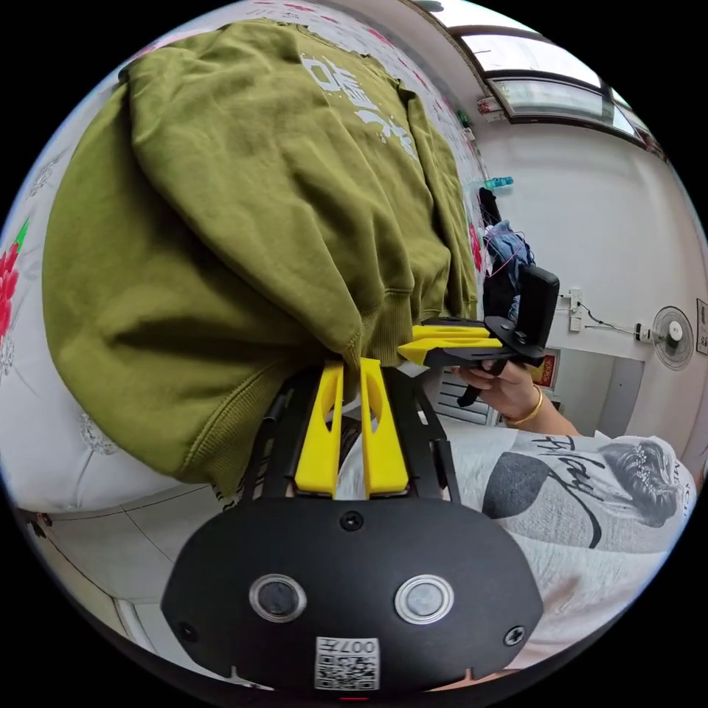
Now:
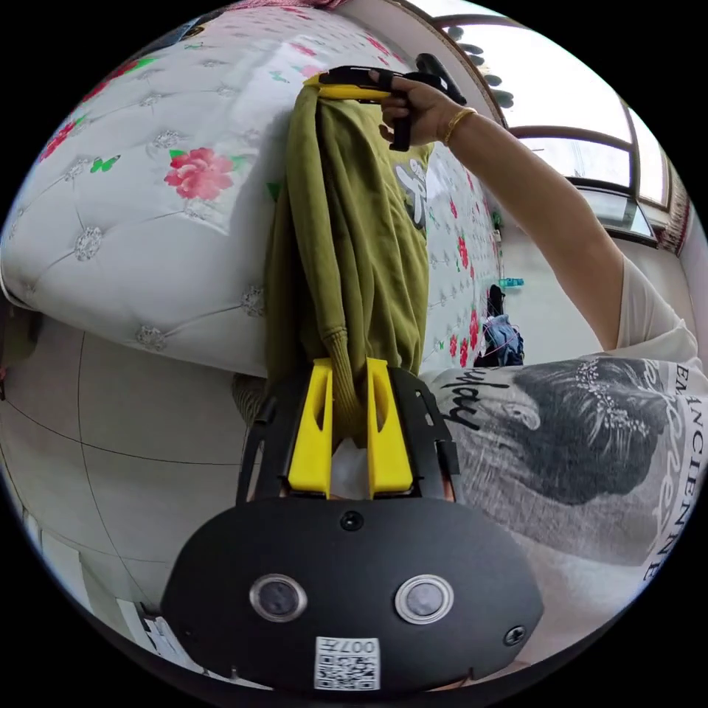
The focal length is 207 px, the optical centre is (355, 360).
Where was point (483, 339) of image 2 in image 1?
[487, 255]
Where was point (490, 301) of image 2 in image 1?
[483, 207]
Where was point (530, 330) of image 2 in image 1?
[533, 232]
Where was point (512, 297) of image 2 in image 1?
[504, 198]
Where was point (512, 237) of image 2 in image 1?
[487, 134]
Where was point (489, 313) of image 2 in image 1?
[486, 222]
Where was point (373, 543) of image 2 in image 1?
on the gripper
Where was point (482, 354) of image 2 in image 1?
[490, 273]
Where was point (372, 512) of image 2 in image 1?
on the gripper
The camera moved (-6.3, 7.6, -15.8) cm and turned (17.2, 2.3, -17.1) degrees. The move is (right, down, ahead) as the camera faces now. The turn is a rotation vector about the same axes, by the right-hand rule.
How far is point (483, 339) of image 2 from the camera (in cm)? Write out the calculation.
Same point in image 1: (487, 255)
Lens distortion: too large to triangulate
Depth ≈ 107.6 cm
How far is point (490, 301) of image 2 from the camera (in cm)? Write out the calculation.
Same point in image 1: (483, 207)
Lens distortion: too large to triangulate
Depth ≈ 120.0 cm
